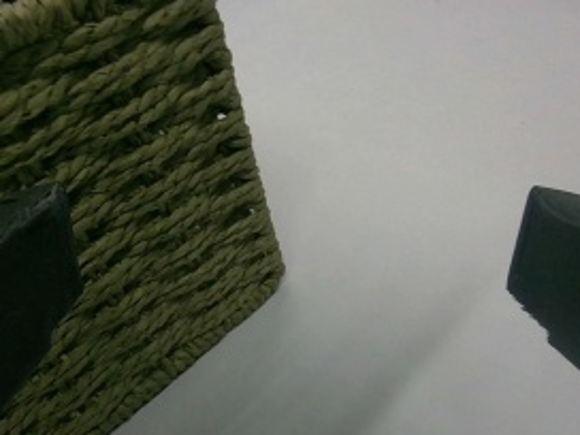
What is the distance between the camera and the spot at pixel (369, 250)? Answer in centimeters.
Roughly 18.7 cm.
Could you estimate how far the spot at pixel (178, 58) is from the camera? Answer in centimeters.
Roughly 11.5 cm.
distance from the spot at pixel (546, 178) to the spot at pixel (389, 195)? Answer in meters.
Roughly 0.065 m.
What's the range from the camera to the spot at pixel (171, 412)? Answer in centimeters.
Roughly 14.8 cm.
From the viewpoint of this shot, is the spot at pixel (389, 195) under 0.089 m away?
No.
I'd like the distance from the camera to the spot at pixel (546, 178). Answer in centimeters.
Roughly 20.2 cm.
